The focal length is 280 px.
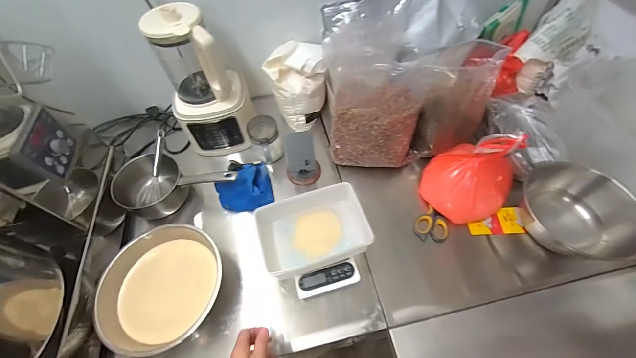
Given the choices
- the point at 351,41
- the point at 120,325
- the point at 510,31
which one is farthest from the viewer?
the point at 510,31

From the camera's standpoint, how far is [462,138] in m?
0.703

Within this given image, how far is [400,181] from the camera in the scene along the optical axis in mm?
800

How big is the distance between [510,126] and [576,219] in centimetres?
25.4

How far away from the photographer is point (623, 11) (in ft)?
2.315

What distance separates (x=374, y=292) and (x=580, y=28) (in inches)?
35.64

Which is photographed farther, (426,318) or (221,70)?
(221,70)

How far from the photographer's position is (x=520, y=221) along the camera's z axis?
2.125ft

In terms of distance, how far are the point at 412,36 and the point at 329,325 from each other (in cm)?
66.0

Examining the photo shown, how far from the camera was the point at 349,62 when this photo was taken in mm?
615

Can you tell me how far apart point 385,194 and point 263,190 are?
344mm

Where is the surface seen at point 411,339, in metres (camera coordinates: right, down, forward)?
(0.181, 0.312, 0.534)

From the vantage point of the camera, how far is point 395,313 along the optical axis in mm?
563

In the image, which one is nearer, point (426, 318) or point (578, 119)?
point (426, 318)

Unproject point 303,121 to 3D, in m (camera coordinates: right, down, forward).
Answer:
(-0.042, -0.171, 0.811)

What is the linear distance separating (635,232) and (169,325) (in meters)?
0.945

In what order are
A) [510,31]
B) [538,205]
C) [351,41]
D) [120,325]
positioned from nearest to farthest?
1. [120,325]
2. [538,205]
3. [351,41]
4. [510,31]

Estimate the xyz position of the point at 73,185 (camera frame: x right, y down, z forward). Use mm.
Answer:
(-602, 16, 679)

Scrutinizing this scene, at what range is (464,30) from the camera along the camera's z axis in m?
0.707

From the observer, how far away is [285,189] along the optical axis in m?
0.882

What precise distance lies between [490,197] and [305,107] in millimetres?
524

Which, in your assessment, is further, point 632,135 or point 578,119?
point 578,119

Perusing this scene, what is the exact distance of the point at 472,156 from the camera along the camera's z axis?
2.062ft
